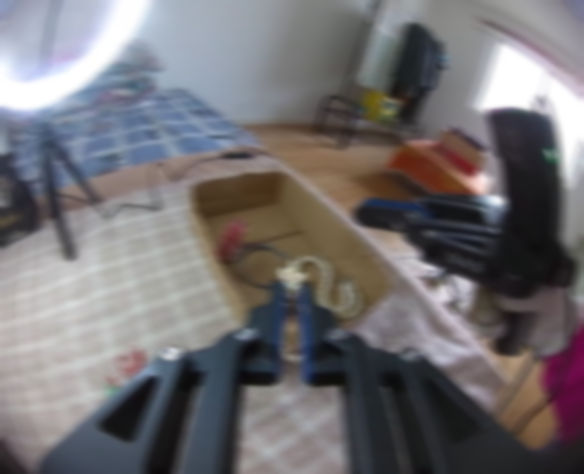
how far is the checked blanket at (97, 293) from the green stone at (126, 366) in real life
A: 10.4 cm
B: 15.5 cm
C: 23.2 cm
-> A
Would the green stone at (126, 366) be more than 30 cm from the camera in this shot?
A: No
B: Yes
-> A
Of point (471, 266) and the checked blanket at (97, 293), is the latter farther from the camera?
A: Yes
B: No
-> A
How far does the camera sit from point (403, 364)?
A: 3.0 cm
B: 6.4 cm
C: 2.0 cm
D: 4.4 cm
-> B
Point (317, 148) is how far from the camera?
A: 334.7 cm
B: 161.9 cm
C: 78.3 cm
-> B
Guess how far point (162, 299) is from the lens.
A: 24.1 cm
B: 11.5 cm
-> A
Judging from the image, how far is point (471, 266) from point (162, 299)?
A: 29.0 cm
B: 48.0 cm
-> A
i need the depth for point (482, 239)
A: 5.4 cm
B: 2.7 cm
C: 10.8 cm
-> C
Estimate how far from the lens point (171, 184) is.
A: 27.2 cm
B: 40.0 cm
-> B
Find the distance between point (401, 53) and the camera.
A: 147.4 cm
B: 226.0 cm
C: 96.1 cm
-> A
